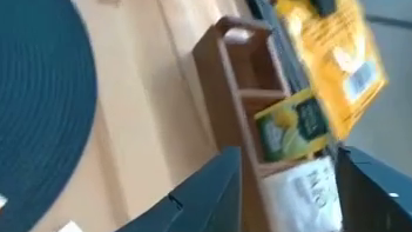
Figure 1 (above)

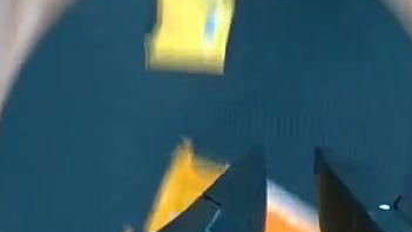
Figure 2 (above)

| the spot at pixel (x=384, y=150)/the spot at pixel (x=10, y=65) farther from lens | the spot at pixel (x=10, y=65) |
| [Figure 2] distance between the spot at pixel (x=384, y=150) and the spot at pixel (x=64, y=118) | 10.7 inches |
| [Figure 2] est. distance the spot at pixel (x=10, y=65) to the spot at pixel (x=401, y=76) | 14.2 inches |
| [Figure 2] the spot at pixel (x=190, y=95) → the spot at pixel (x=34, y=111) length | 6.0 inches |
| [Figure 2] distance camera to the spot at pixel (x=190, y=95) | 12.8 inches |
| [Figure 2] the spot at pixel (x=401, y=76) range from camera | 10.7 inches |
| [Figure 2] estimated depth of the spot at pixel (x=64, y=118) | 14.2 inches |
